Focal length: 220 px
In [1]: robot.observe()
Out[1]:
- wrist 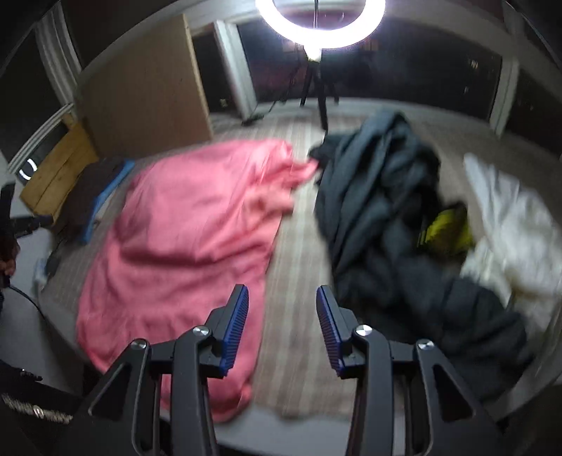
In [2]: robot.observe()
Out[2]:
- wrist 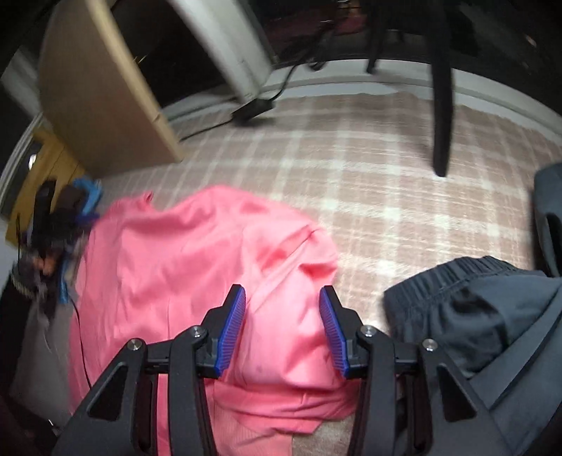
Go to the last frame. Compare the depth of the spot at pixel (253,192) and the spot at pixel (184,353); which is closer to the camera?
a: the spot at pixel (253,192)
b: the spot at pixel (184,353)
b
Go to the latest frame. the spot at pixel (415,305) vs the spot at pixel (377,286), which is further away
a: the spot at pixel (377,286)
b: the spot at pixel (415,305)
a
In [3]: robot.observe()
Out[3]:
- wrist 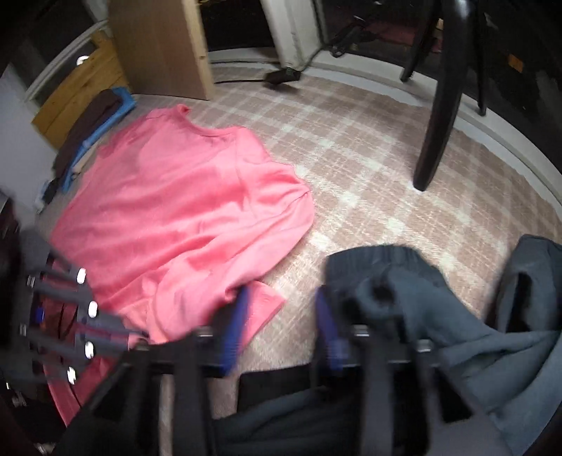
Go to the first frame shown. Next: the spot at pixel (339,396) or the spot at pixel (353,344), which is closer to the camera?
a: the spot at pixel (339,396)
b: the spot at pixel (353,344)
b
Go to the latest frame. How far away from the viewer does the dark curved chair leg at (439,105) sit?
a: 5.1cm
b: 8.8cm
b
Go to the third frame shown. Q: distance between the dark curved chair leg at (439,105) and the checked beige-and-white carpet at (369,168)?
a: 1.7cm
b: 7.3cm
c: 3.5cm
b
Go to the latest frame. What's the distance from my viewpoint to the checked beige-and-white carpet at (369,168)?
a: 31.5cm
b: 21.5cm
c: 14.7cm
c
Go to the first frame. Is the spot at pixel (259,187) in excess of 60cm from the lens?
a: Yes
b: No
b
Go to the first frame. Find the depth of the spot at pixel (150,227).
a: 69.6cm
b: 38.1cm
b
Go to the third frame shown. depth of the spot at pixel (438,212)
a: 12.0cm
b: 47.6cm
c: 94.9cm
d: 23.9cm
a
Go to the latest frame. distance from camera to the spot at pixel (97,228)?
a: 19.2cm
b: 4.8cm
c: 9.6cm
a
